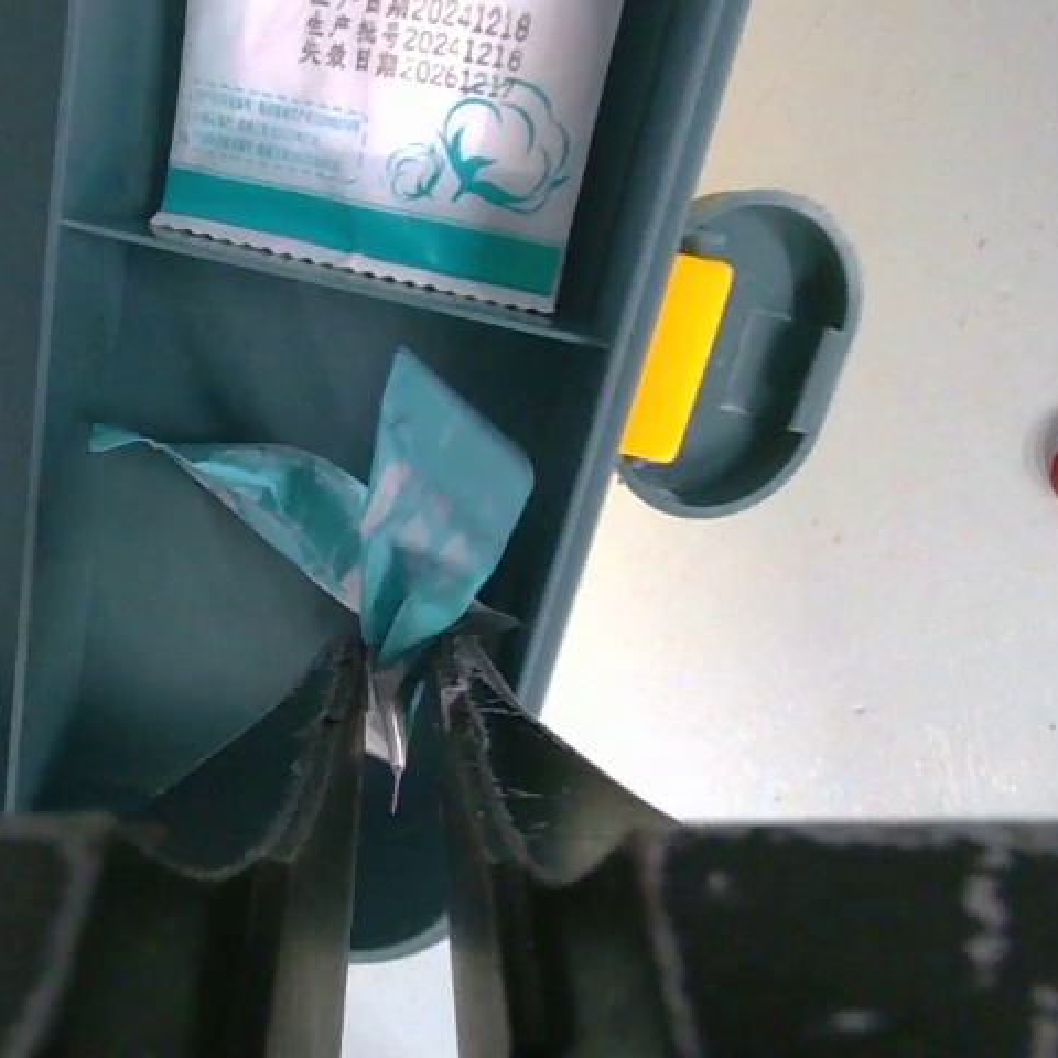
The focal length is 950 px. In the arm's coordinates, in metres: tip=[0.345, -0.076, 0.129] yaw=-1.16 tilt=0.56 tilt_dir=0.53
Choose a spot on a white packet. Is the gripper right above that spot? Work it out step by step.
White packet: at (386, 120)
Spot straight below the gripper: (399, 651)
Offset right in the image ≈ -0.001 m
Offset up in the image ≈ 0.078 m
Image right, in the arm's axes = (cos(yaw), sin(yaw)) = (cos(-1.16), sin(-1.16)) = (0.399, -0.917)
Image up, in the arm's axes = (-sin(yaw), cos(yaw)) = (0.917, 0.399)
Move = offset right × image right + offset up × image up = -0.001 × (0.399, -0.917) + 0.078 × (0.917, 0.399) = (0.071, 0.032) m
Goal = tip + move = (0.345, -0.076) + (0.071, 0.032) = (0.416, -0.044) m
Distance to move = √(0.071² + 0.032²) = 0.078 m
Lined up (within 0.02 m)? 0.078 ≥ 0.02, so no
